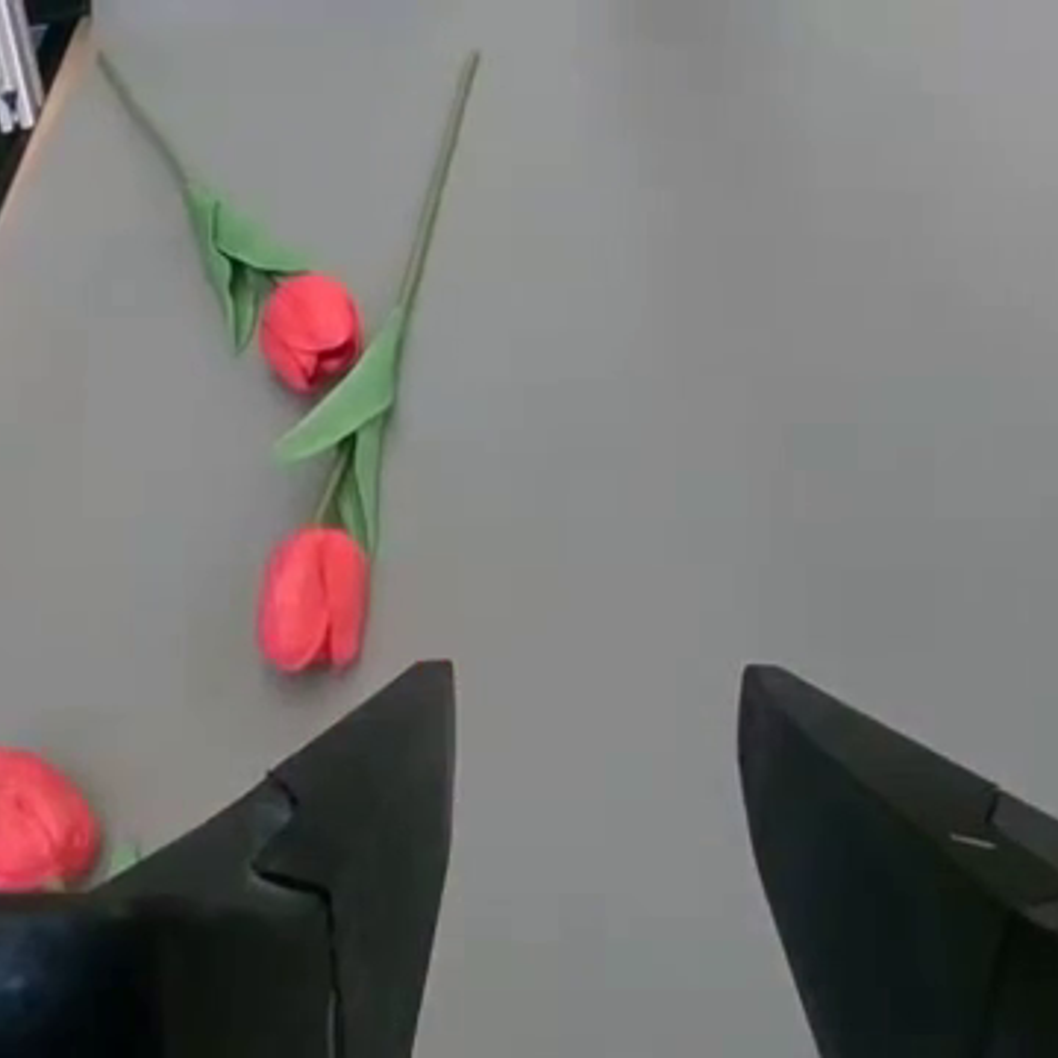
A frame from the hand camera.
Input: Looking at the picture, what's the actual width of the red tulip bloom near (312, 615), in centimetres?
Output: ~3.1 centimeters
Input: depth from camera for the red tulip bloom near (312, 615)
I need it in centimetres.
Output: ~27.9 centimeters
